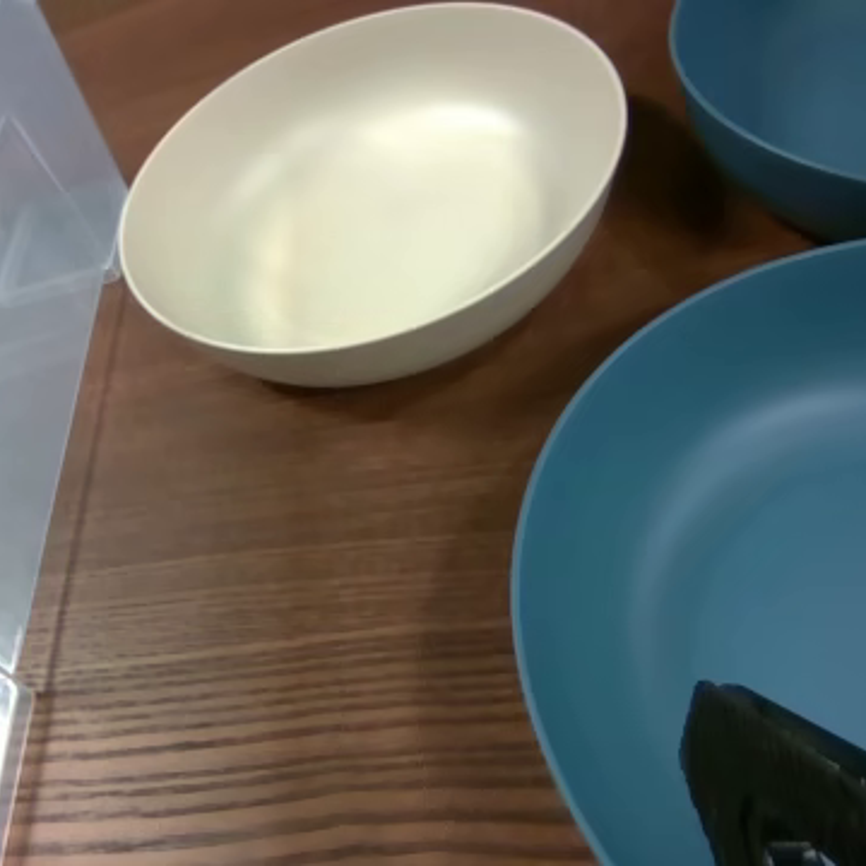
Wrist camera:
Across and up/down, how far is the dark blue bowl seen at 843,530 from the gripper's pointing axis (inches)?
Right: 5.5 inches, down: 1.7 inches.
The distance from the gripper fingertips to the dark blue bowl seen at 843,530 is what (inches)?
7.2 inches.
